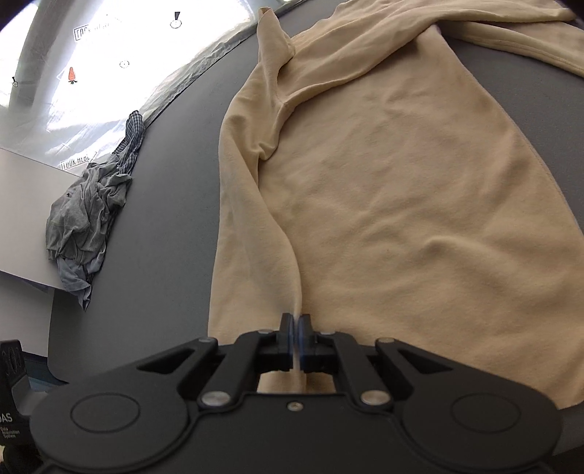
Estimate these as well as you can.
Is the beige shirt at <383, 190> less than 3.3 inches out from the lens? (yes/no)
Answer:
no
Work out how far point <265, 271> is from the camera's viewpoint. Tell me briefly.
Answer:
That's 6.5 inches.
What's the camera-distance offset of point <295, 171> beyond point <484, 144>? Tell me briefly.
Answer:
Close to 3.5 inches.
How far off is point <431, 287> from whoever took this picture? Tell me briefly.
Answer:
5.3 inches.
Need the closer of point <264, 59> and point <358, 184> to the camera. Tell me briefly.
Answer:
Point <358, 184>, I think.
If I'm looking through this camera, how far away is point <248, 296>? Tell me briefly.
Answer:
Depth: 6.9 inches.
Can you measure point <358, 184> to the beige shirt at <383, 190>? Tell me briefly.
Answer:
Straight line: 0.8 inches.
